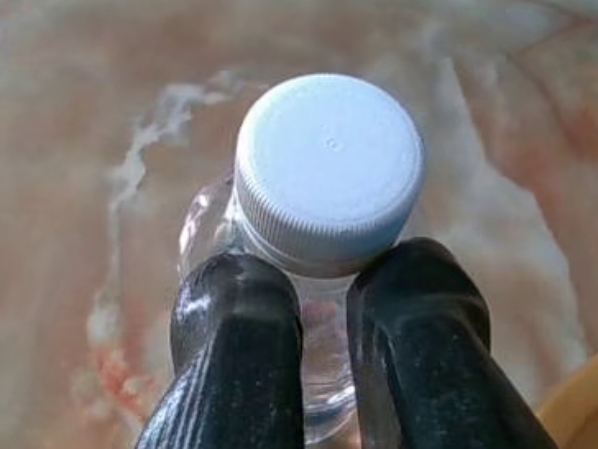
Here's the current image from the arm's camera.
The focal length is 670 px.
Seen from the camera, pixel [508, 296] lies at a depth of 0.239 metres.
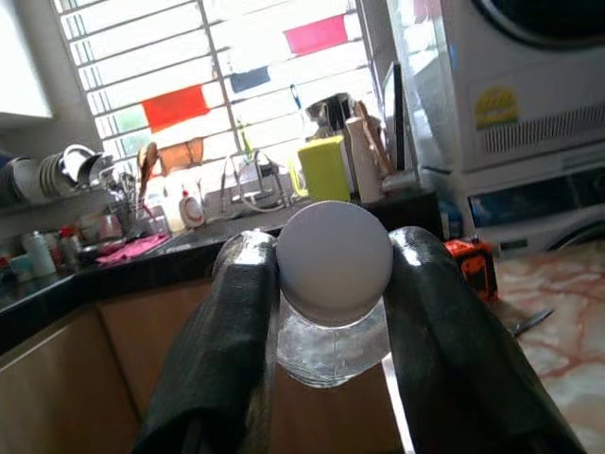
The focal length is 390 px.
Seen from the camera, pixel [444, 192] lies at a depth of 1.009 metres.
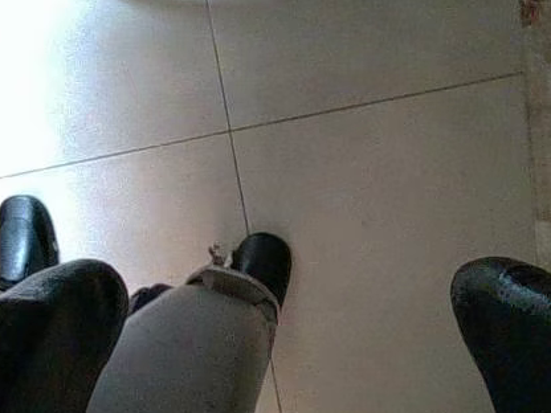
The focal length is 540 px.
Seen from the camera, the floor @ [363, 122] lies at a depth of 0.610 metres.
